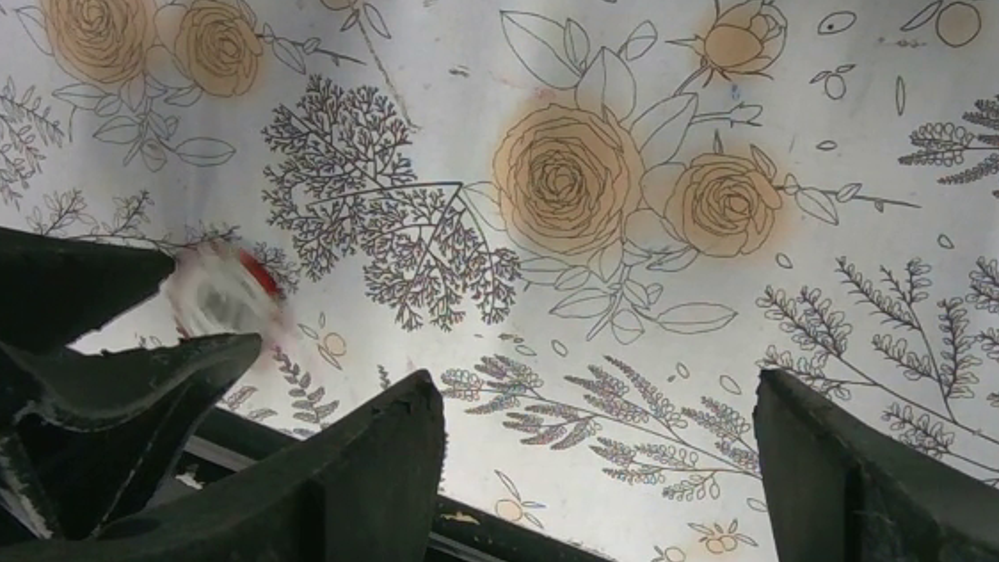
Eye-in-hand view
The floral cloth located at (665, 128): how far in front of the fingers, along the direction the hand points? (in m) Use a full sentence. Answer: The forward distance from the fingertips along the gripper's pointing direction to the floral cloth located at (665, 128) is 0.071m.
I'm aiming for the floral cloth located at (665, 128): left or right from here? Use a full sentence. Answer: Measured against the claw, the floral cloth located at (665, 128) lies right.
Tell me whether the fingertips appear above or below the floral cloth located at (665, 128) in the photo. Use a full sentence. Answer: The fingertips appear below the floral cloth located at (665, 128) in the photo.
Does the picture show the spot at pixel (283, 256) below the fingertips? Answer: No.
